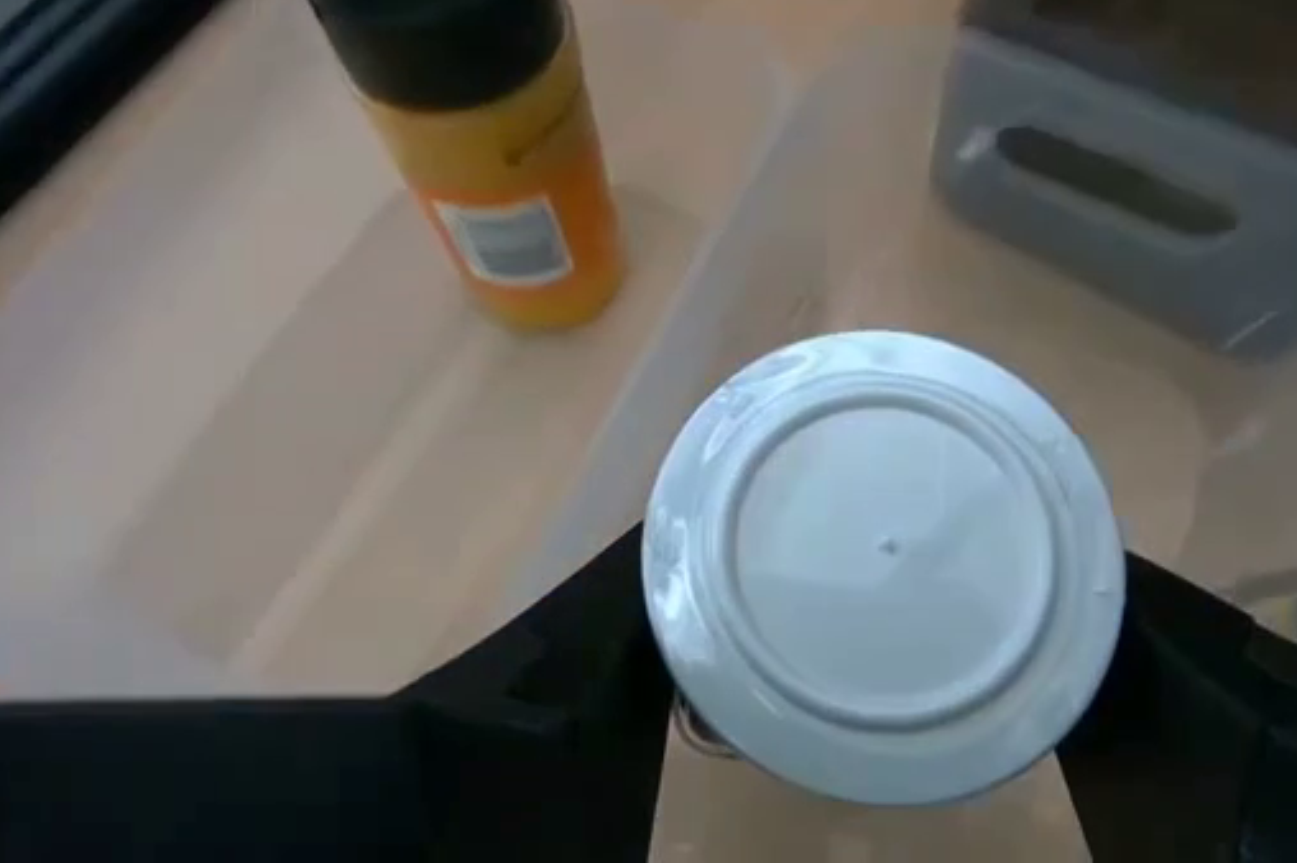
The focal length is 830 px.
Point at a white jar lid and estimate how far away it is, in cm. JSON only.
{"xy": [884, 557], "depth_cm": 7.7}
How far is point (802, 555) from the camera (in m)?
0.078
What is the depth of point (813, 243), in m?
0.251
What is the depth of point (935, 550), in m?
0.077
